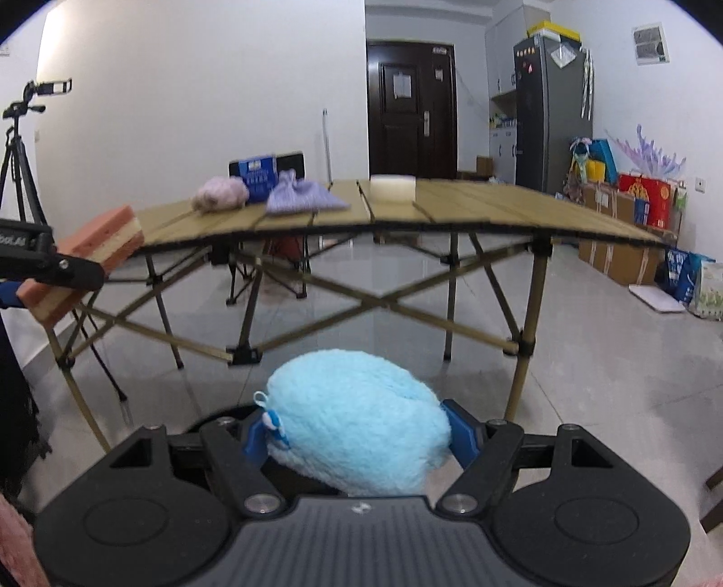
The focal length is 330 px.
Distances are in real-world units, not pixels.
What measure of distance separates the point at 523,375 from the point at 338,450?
1.444 feet

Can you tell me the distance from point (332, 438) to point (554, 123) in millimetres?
3040

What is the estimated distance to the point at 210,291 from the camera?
1498mm

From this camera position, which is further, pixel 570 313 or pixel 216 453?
pixel 570 313

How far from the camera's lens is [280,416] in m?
0.106

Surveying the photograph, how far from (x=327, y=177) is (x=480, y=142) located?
9.829 feet

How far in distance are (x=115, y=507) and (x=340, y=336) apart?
3.458 feet

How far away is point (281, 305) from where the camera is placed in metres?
1.327

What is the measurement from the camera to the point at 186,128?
1609 mm

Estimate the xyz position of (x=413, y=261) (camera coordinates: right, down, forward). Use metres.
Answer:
(0.271, -0.351, 1.767)

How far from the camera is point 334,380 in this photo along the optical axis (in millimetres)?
109

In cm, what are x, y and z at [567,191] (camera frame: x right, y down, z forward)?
(165.4, -109.3, 218.3)

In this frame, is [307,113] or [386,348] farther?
[307,113]

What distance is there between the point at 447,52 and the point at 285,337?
15.021 ft

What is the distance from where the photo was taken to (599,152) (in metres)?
1.816

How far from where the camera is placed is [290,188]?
40.5cm

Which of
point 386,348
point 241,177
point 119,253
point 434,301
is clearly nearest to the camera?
point 119,253

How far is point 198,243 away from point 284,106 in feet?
5.920

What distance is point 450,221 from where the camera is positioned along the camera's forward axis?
0.304m

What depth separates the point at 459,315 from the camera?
1.193 metres

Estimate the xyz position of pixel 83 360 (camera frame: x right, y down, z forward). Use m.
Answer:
(-1.103, 0.132, 0.984)

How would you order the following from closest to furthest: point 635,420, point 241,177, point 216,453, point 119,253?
point 216,453, point 119,253, point 241,177, point 635,420

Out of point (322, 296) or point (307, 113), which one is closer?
point (322, 296)
